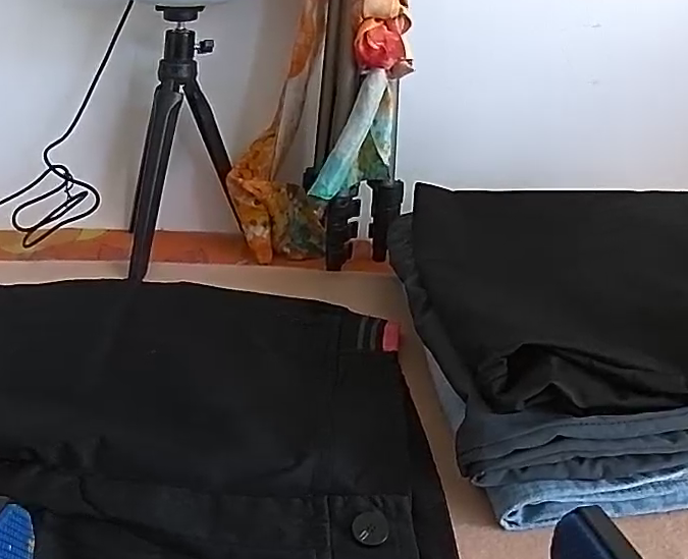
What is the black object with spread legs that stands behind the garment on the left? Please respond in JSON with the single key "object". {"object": "tripod"}
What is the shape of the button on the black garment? The button is round.
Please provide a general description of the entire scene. A black garment with a button lies on a tan surface at the left, and a stack of folded dark and blue clothing sits at the right. Behind them, against a white background, are a black tripod with its legs spread, a loose black cable, and colorful patterned fabric hanging beside a set of dark upright poles.
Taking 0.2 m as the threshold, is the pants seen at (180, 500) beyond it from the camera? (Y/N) Y
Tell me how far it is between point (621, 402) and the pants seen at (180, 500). I'd say 0.218 m.
